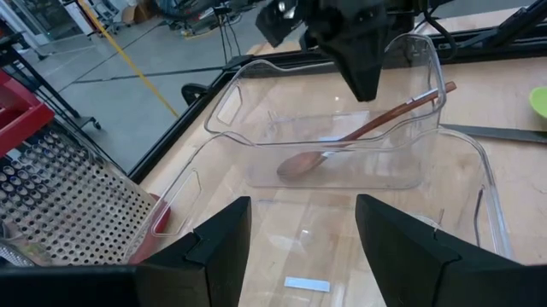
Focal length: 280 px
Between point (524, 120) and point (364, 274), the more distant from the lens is point (524, 120).
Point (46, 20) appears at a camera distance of 458.7 centimeters.
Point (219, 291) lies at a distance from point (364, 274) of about 22.8 centimeters.
